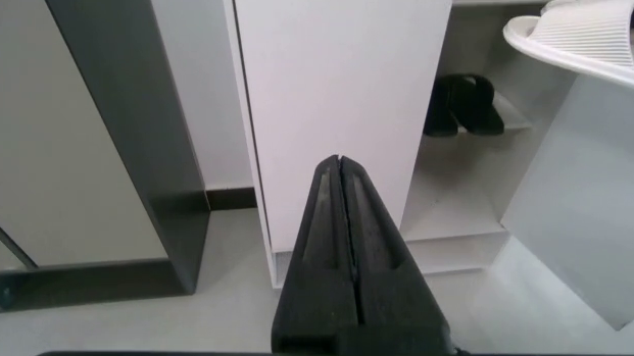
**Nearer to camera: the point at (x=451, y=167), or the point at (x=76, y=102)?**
The point at (x=76, y=102)

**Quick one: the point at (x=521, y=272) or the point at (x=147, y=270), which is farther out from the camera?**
The point at (x=521, y=272)

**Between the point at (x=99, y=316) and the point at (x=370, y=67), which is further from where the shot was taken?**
The point at (x=99, y=316)

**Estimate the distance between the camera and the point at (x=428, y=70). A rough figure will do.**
Approx. 18 inches

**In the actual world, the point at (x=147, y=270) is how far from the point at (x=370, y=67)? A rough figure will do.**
Approx. 23 inches

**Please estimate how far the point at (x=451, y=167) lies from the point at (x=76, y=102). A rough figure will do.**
Approx. 30 inches

